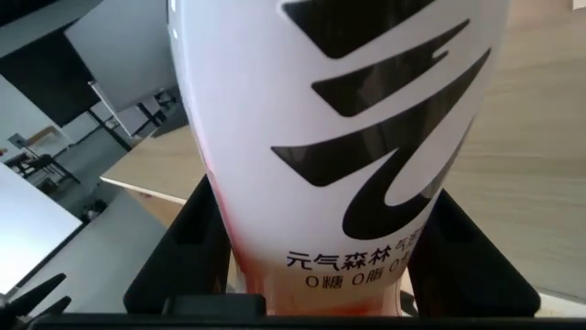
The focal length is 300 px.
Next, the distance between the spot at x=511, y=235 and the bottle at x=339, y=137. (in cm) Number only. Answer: 24.4
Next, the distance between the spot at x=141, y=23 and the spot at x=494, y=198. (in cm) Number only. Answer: 96.1
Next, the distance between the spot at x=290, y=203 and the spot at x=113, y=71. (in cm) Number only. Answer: 116.0
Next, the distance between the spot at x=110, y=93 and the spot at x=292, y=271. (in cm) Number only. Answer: 120.4
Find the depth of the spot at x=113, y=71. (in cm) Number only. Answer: 100.2
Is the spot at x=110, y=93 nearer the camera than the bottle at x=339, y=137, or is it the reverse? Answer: bottle at x=339, y=137
